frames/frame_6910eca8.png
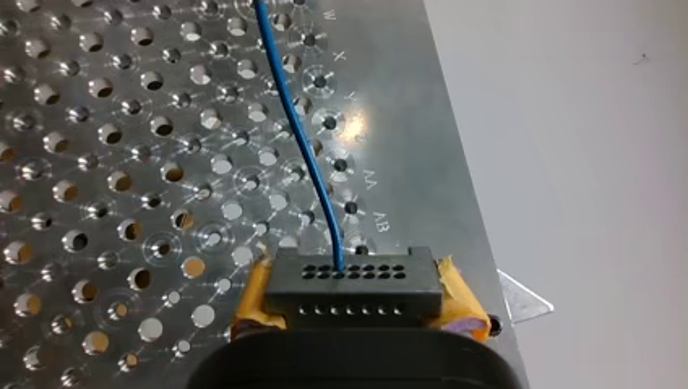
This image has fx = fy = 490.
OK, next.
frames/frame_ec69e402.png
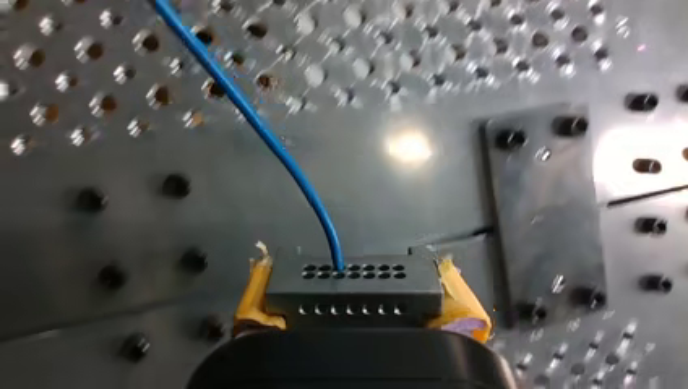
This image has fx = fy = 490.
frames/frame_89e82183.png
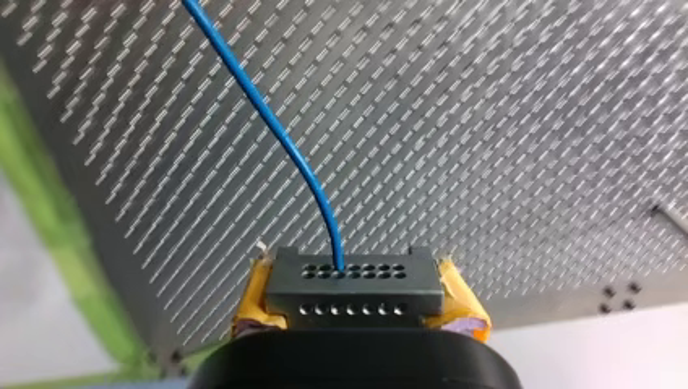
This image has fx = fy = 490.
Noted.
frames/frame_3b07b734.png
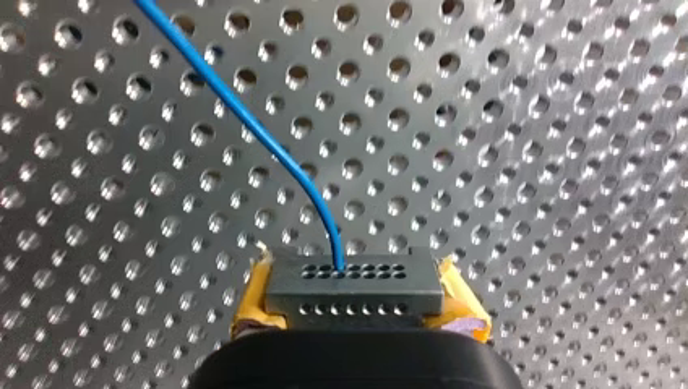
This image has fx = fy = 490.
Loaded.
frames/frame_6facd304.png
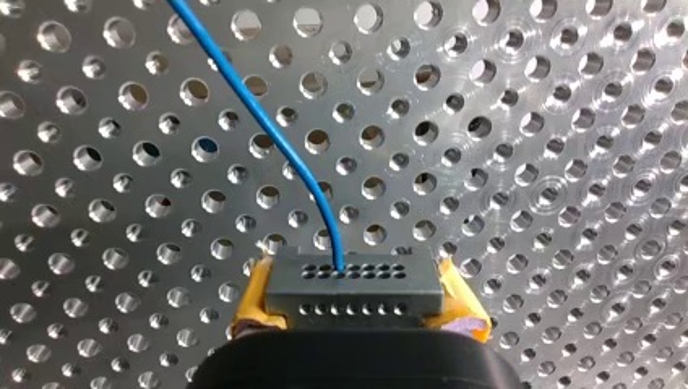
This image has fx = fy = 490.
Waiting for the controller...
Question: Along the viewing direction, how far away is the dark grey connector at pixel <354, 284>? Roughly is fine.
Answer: about 122 mm

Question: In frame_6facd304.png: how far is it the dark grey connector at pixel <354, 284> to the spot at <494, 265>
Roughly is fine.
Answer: about 105 mm

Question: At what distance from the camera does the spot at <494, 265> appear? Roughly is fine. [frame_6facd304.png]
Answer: about 207 mm

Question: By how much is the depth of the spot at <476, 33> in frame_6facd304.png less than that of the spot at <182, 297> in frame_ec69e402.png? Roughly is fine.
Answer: 26 mm

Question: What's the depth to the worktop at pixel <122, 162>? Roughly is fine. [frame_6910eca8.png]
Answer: about 198 mm

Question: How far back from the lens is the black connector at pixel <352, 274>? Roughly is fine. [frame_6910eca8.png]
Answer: about 124 mm

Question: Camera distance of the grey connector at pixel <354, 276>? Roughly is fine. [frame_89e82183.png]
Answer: about 128 mm

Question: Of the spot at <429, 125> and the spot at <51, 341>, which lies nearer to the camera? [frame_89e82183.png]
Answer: the spot at <429, 125>

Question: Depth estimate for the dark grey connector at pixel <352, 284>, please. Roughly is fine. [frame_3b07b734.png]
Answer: about 122 mm

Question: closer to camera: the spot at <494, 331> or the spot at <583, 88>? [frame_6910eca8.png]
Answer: the spot at <494, 331>

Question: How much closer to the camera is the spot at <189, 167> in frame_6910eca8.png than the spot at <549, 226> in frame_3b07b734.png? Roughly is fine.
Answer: 34 mm

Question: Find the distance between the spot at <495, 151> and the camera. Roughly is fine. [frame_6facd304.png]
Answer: about 190 mm

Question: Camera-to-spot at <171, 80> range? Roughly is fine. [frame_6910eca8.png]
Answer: about 207 mm

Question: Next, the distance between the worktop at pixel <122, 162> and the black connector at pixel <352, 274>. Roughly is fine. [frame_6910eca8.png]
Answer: about 123 mm

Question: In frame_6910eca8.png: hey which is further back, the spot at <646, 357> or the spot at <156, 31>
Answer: the spot at <646, 357>

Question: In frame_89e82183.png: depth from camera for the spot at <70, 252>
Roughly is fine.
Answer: about 455 mm

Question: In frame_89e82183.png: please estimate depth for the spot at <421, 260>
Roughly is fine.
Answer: about 133 mm

